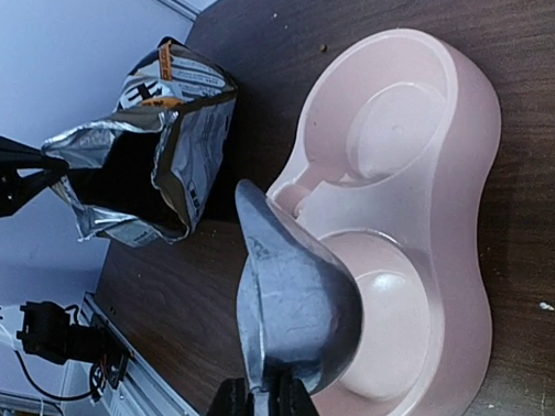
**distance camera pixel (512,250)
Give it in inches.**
roughly 7.6 in

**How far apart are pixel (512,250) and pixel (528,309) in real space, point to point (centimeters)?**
roughly 3.7 cm

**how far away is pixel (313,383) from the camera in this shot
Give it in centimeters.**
roughly 9.8 cm

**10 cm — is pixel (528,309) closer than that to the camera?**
no

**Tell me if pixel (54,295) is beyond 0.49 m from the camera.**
yes

